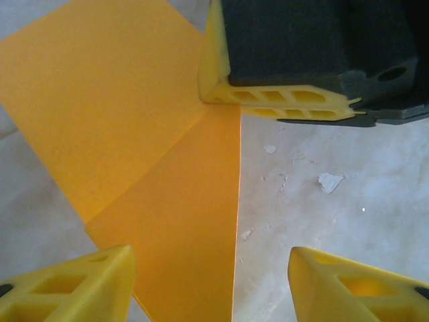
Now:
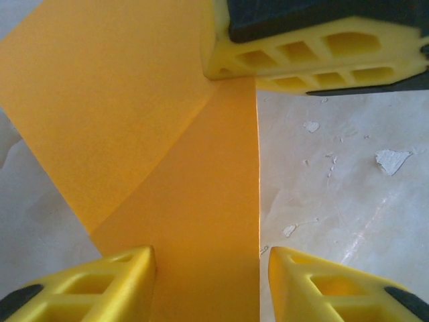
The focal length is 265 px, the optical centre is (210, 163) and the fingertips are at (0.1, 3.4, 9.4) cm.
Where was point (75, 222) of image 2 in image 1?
[56, 216]
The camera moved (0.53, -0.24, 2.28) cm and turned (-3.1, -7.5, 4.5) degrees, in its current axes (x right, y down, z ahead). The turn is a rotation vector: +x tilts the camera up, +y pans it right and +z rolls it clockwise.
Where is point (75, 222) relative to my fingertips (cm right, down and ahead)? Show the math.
In image 1: (56, 216)
Lens distortion: small
Without the rotation = (56, 216) rotated by (3.1, 7.5, -4.5) degrees = (104, 208)
Parallax in x = 104 - 75 = 29 px
Pixels from centre = 104 - 210 = -106 px
Depth = (focal length · move right - pixels from centre · move ahead) / parallax = (265 · 0.53 - (-106) · 2.28) / 29 = (140.45 - (-241.68)) / 29 = 382.13 / 29 = 13.2 cm
Right of the camera = (x - centre x) · depth / focal length = (75 - 210) · 13.2 / 265 = -6.7 cm
Down from the camera = (y - centre y) · depth / focal length = (222 - 163) · 13.2 / 265 = 2.9 cm
Offset = (right, down, depth) - fingertips = (-6.7, 2.9, 13.2) - (0.1, 3.4, 9.4) = (-6.8, -0.5, 3.8) cm
Would closing now pinch that exact spot? no
